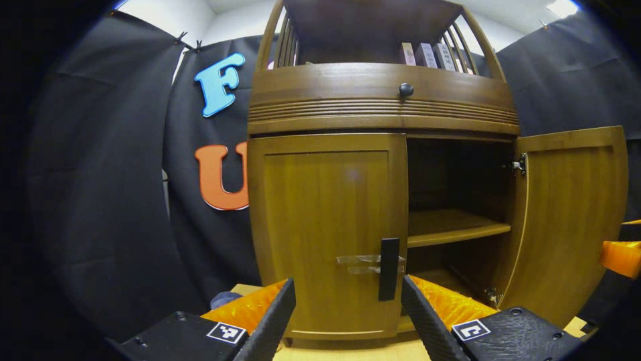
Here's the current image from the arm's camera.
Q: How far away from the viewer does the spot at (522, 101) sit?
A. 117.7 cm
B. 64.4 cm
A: B
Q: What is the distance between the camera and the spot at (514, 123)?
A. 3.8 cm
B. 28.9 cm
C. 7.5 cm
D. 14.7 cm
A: B
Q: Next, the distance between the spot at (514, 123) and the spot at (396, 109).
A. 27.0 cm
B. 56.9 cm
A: A
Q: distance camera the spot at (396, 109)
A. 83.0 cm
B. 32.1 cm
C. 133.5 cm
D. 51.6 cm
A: B
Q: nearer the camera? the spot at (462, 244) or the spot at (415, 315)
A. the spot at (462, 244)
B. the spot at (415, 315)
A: B
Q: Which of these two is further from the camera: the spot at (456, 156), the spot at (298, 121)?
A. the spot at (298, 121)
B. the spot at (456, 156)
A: B
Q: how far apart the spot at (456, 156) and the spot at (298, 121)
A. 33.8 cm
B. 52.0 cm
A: B
